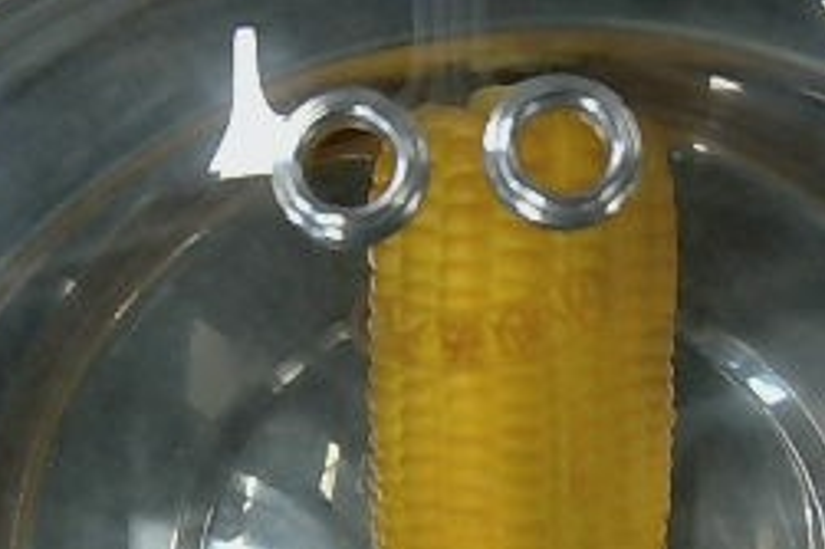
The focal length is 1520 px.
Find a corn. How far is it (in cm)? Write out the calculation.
Pixel: (520, 340)
Endpoints: (373, 407), (672, 407)
Span in pixels = 672 - 373 = 299 px
True span ≈ 4.8 cm
Depth = focal length * true span / span in pixels = 1520 * 4.8 / 299 = 24.4 cm
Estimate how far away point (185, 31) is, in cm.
19.5
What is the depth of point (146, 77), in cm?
19.8
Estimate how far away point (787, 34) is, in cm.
19.8
